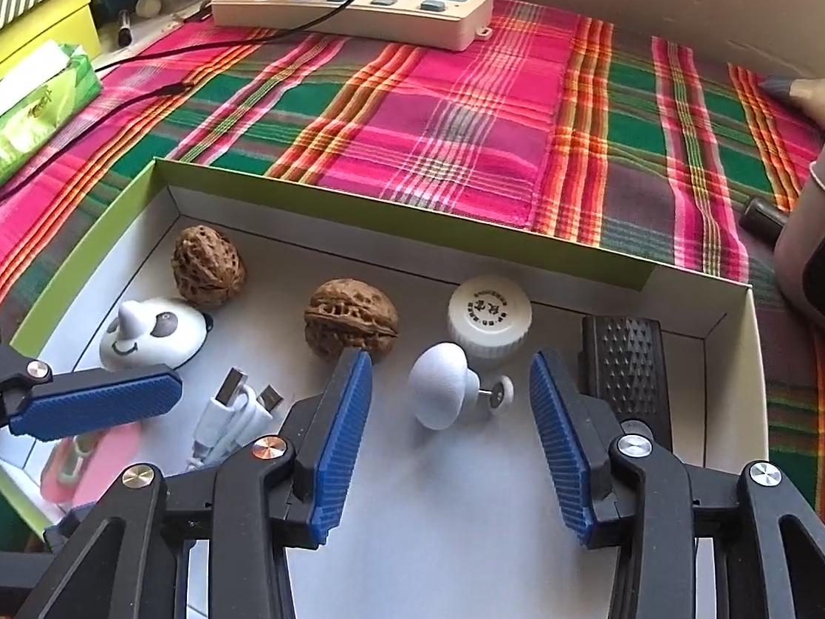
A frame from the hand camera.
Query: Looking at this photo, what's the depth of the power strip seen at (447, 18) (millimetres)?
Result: 288 millimetres
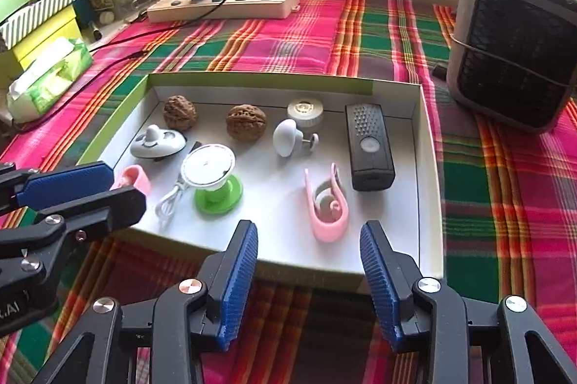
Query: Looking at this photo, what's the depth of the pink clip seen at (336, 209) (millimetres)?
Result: 168 millimetres
